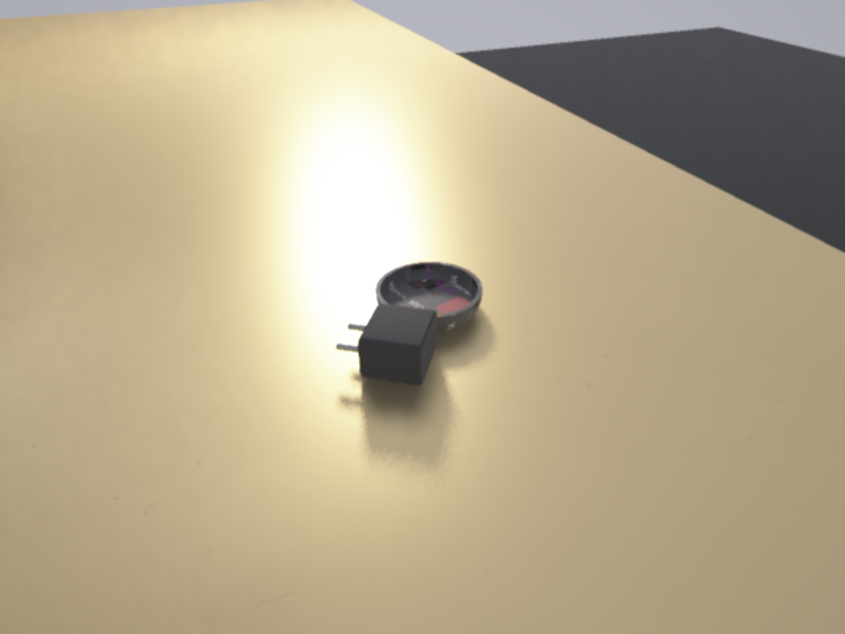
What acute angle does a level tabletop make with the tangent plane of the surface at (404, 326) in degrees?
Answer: 0
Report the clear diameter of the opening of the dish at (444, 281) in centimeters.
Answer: 5.9
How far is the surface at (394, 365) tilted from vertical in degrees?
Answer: 0
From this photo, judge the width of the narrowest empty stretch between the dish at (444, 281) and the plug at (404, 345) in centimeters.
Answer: 0.5
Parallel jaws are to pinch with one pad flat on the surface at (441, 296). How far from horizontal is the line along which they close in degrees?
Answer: 90
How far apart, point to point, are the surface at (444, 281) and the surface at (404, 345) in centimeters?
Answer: 10.2
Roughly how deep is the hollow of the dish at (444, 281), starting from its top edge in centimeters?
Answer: 1.1
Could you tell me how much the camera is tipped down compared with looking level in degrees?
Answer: 34
